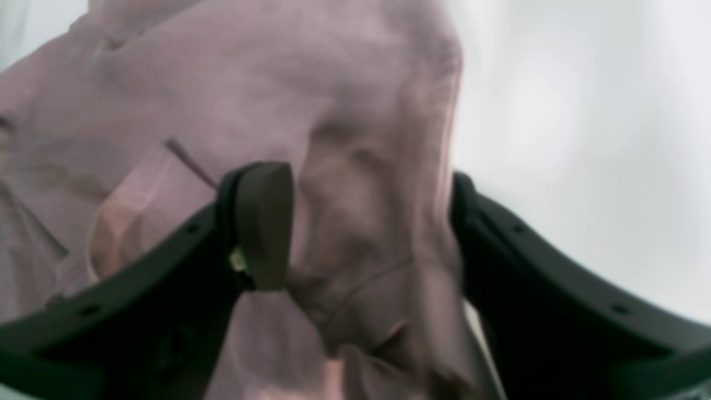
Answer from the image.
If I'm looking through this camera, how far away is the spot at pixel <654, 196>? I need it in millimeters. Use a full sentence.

The depth of the spot at pixel <654, 196> is 89 millimeters.

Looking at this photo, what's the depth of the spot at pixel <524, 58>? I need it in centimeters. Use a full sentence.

The camera sees the spot at pixel <524, 58> at a depth of 10.5 centimeters.

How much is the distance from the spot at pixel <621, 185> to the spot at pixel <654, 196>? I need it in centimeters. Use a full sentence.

The spot at pixel <654, 196> lies at a distance from the spot at pixel <621, 185> of about 0.9 centimeters.

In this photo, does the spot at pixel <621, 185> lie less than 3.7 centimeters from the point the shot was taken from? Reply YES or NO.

NO

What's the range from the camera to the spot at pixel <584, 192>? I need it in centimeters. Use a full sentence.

The spot at pixel <584, 192> is at a depth of 9.5 centimeters.

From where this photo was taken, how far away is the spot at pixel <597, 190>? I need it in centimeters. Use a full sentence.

Seen from the camera, the spot at pixel <597, 190> lies at a depth of 9.4 centimeters.

